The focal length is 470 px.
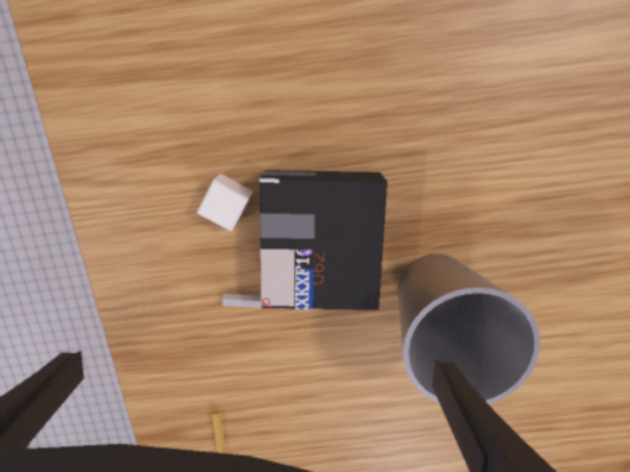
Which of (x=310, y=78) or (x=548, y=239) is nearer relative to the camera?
(x=310, y=78)

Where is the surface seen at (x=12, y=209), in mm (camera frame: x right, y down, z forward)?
(-816, -71, 1259)

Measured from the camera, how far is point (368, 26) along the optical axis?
10.78 inches

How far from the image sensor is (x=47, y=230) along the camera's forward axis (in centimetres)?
127.7

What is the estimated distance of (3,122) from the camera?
1191 millimetres

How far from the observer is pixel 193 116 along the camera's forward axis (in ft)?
0.949

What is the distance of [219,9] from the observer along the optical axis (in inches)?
10.69

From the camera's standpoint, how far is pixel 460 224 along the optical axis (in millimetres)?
310

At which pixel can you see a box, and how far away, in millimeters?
(321, 239), 277 millimeters

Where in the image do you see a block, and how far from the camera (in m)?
[224,202], 0.281 m

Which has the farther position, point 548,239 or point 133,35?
point 548,239

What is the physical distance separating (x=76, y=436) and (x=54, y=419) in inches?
3.48

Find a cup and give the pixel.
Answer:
[464,327]

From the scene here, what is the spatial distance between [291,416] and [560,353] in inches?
8.03

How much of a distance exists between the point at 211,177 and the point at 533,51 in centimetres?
21.1

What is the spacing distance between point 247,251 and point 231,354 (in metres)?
0.081

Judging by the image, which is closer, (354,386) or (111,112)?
(111,112)

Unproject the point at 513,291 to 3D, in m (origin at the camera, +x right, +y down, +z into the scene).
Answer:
(0.138, 0.039, 0.324)

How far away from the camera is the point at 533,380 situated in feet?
1.132

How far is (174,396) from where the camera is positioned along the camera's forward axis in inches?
13.78
